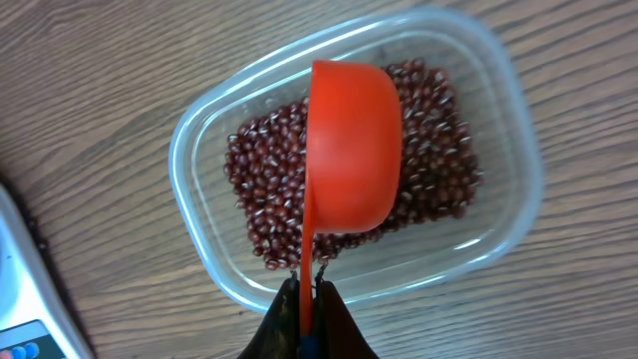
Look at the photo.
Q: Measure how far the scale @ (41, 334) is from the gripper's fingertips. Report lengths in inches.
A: The fingertips are 11.4 inches from the scale @ (41, 334).
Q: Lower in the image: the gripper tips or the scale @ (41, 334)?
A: The scale @ (41, 334) is lower in the image.
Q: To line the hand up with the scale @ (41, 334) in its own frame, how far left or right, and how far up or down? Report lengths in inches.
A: To center the scale @ (41, 334) on the tool axis, the gripper moves 8.7 inches to the left and 5.9 inches down.
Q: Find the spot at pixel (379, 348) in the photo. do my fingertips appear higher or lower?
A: In the photo, the fingertips appear higher than the spot at pixel (379, 348).
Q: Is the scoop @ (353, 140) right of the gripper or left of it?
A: It's right for the scoop @ (353, 140).
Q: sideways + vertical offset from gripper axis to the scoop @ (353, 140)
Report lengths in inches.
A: To line the gripper up with the scoop @ (353, 140) in its own frame, it should move 0.4 inches to the right and 1.7 inches up.
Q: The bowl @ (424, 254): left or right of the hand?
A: Confirmed: right.
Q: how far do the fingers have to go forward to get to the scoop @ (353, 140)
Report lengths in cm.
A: 1.6 centimeters.
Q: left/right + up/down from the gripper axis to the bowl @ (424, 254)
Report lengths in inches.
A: In the gripper frame, pointing the fingers straight at the bowl @ (424, 254) calls for a shift of 2.8 inches to the right and 2.6 inches down.
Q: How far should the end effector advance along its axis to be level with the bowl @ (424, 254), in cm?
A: 10.6 centimeters.
